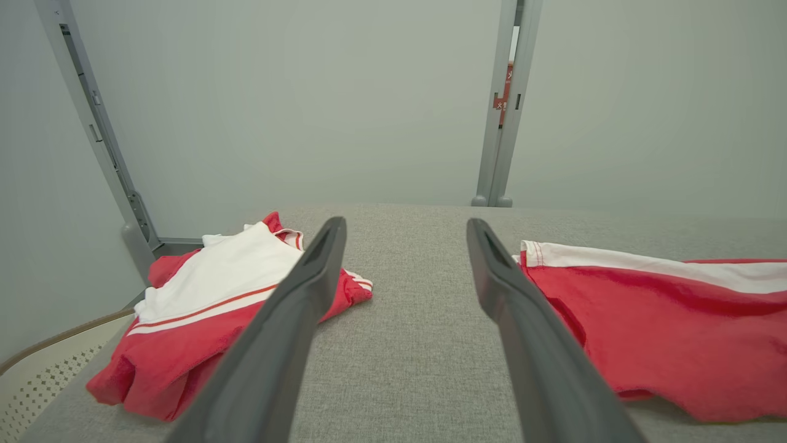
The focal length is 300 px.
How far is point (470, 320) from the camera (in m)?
0.257
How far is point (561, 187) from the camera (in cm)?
77.8
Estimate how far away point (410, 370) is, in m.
0.220
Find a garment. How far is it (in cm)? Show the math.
Position in the image: (214, 283)
Endpoints: (120, 402), (253, 225)
Size in the image = √((253 - 120)² + (402 - 225)²) = 221 px
Real size ≈ 16.8 cm
Depth = focal length × real size / size in the image = 300 × 16.8 / 221 = 22.8 cm
